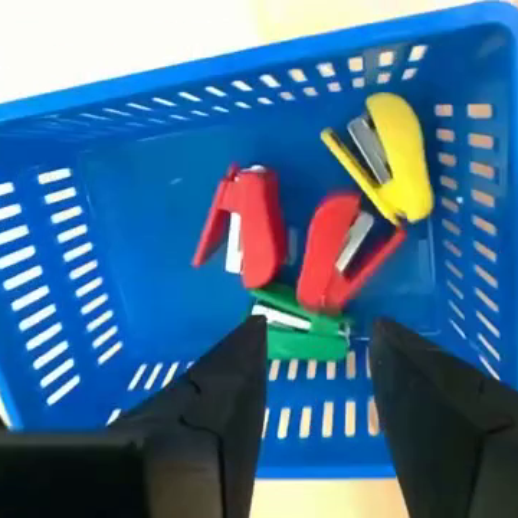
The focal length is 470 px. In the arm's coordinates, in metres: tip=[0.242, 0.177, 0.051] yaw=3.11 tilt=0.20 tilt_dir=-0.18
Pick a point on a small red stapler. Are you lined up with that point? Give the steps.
Small red stapler: pixel (330, 285)
Spot straight below the gripper: (339, 267)
Offset right in the image ≈ -0.002 m
Offset up in the image ≈ -0.007 m
Image right, in the arm's axes = (cos(yaw), sin(yaw)) = (cos(3.11), sin(3.11)) = (-1.000, 0.032)
Image up, in the arm's axes = (-sin(yaw), cos(yaw)) = (-0.032, -1.000)
Move = offset right · image right + offset up · image up = -0.002 · (-1.000, 0.032) + (-0.007) · (-0.032, -1.000) = (0.002, 0.007) m
Goal = tip + move = (0.242, 0.177) + (0.002, 0.007) = (0.244, 0.184) m
Distance to move = √(0.002² + 0.007²) = 0.007 m
Lined up (within 0.02 m)? 0.007 < 0.02, so yes
